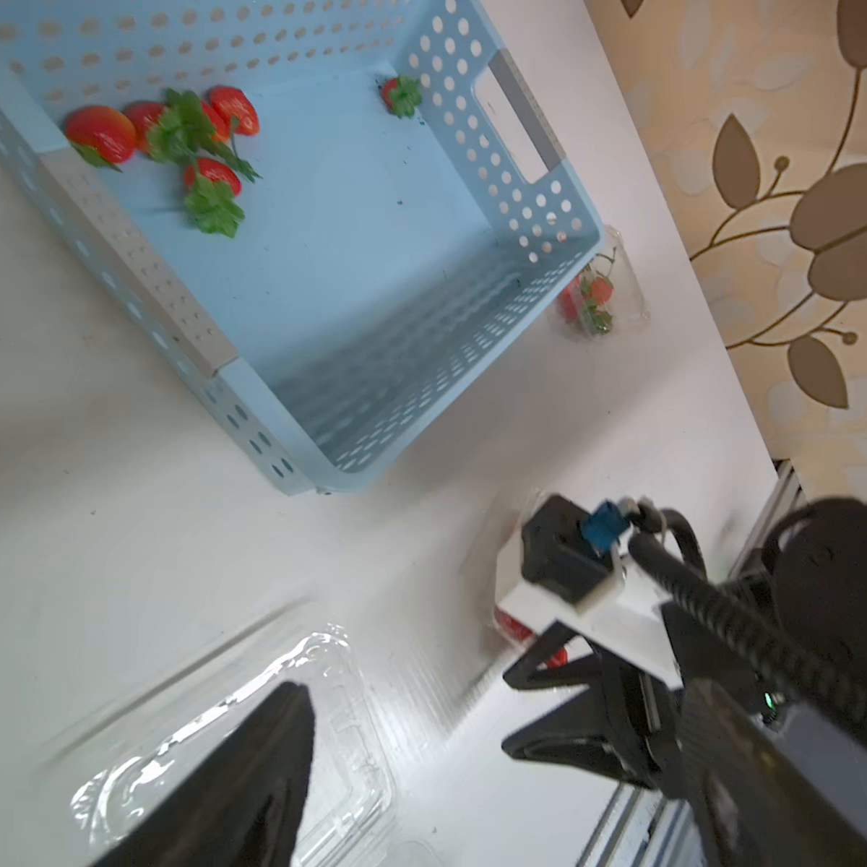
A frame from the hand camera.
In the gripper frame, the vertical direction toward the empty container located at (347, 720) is down.
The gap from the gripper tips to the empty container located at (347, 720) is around 8 in.
